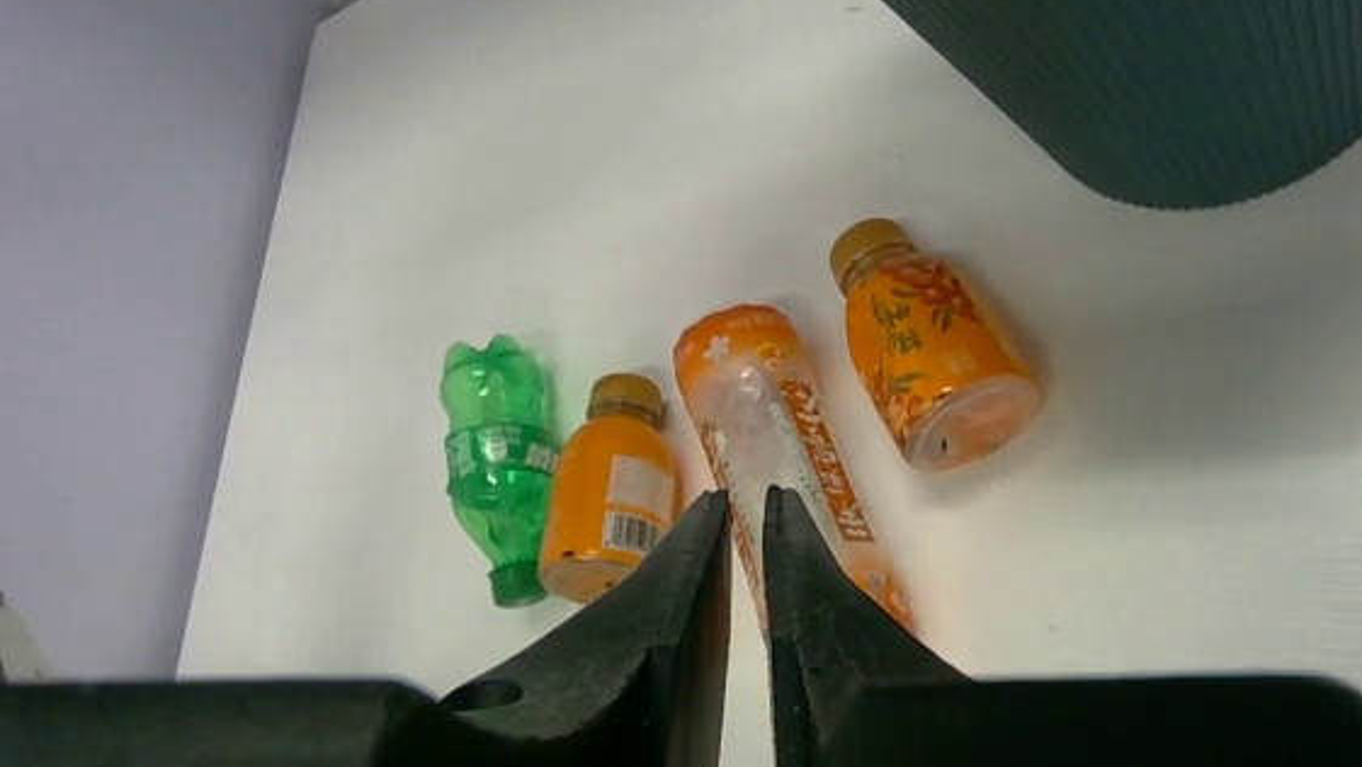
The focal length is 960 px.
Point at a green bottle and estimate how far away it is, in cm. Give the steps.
Position in the image: (498, 447)
Endpoints: (491, 341), (511, 605)
Size in pixels = √((511 − 491)² + (605 − 341)²) = 265 px
Actual size ≈ 15.7 cm
Distance from the camera = focal length × actual size ÷ size in pixels = 960 × 15.7 ÷ 265 = 56.9 cm
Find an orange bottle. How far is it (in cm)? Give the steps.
Position in the image: (948, 377)
Endpoints: (862, 379), (983, 298)
Size in pixels = √((983 − 862)² + (379 − 298)²) = 146 px
Actual size ≈ 6.1 cm
Distance from the camera = focal length × actual size ÷ size in pixels = 960 × 6.1 ÷ 146 = 40.1 cm
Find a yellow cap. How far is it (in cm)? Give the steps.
Position in the image: (622, 389)
Endpoints: (589, 393), (662, 401)
Size in pixels = √((662 − 589)² + (401 − 393)²) = 73 px
Actual size ≈ 3.9 cm
Distance from the camera = focal length × actual size ÷ size in pixels = 960 × 3.9 ÷ 73 = 51.3 cm
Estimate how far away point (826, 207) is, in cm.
51.3
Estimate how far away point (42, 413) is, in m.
0.749
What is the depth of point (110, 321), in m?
0.796
